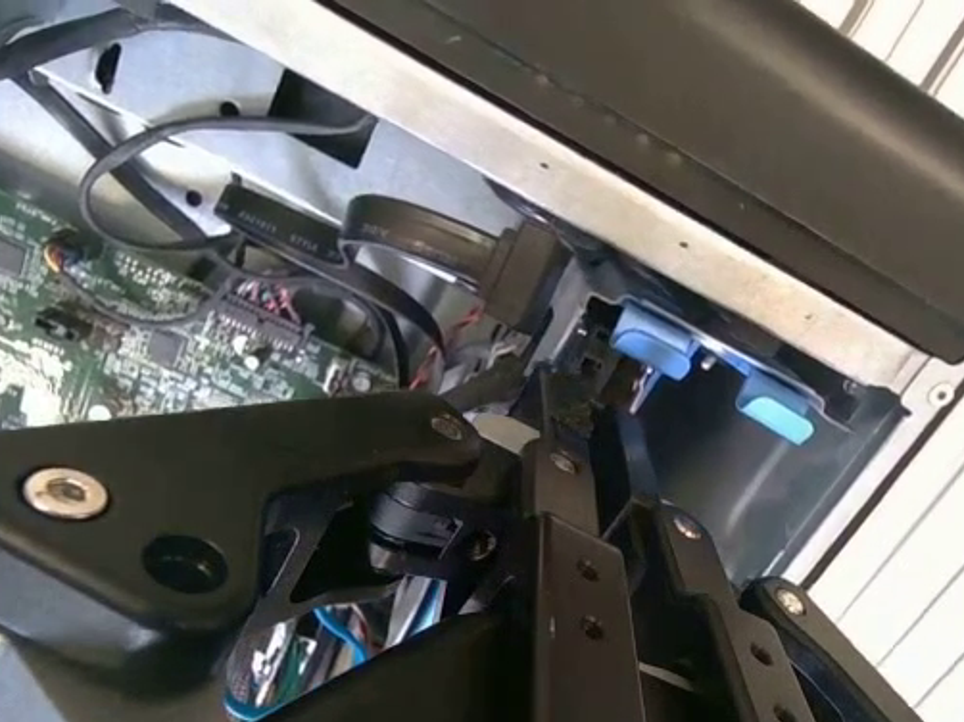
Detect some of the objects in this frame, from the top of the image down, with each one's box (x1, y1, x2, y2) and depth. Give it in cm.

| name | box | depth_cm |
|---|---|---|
| black cable | [13, 75, 204, 236] | 24.2 |
| black cable | [340, 194, 497, 286] | 11.0 |
| black cable | [48, 253, 213, 328] | 25.6 |
| blue plastic clip | [611, 305, 697, 380] | 15.0 |
| black cable | [376, 309, 411, 388] | 29.0 |
| blue plastic clip | [735, 369, 814, 445] | 15.6 |

